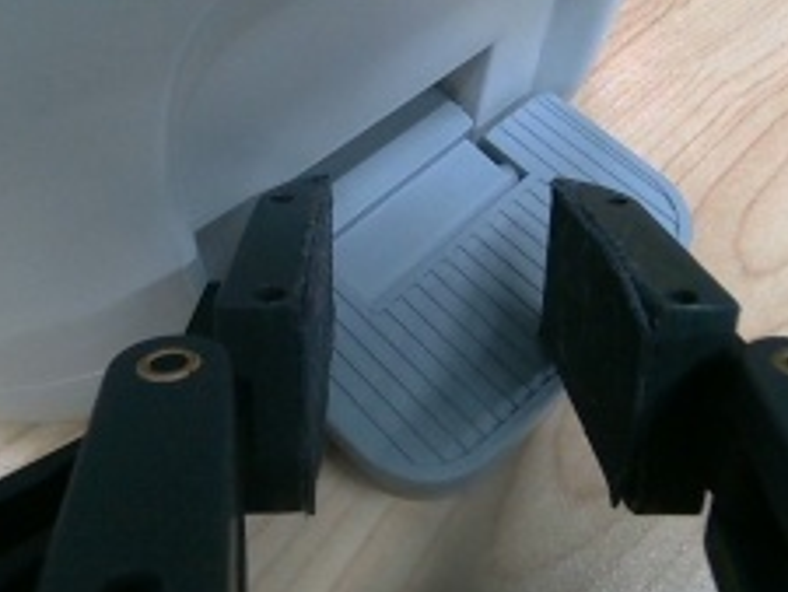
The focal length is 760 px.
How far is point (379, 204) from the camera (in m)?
0.11
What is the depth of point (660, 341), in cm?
6.9
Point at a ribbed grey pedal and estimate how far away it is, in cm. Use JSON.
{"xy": [443, 369], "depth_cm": 9.8}
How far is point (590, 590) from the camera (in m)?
0.10
